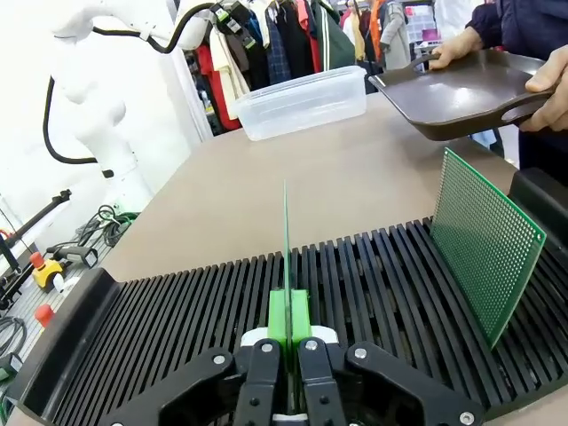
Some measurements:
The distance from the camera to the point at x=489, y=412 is 4.6 inches.
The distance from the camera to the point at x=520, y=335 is 5.5 inches.
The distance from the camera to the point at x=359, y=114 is 28.1 inches.
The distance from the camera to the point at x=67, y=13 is 23.3 inches.
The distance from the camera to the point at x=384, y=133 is 21.9 inches.
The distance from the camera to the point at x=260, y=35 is 66.3 inches.
